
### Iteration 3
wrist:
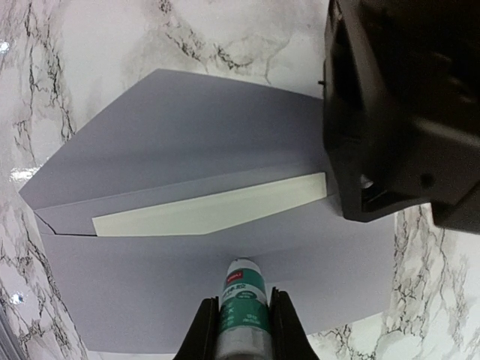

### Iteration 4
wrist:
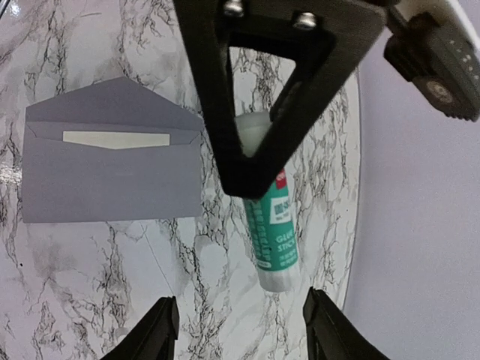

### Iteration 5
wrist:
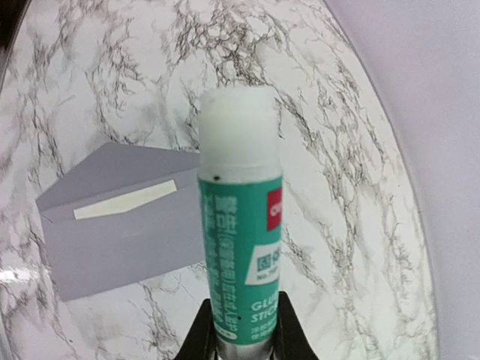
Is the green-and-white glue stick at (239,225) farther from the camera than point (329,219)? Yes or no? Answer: No.
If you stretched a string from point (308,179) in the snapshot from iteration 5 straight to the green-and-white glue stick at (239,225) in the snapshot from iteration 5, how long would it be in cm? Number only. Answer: 33.3
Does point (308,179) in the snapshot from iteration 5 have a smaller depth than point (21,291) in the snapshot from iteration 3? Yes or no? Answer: No.
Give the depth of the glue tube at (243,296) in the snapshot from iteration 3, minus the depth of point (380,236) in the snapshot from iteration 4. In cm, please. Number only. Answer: -43.0
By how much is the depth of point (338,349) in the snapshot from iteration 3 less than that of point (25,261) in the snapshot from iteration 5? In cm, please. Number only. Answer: 8.4
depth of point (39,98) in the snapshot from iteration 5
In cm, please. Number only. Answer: 28.8
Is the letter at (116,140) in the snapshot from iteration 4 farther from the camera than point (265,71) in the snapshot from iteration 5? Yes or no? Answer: No.
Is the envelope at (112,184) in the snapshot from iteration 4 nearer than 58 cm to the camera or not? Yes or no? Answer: Yes.
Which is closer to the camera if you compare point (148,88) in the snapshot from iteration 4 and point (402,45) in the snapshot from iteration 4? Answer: point (402,45) in the snapshot from iteration 4
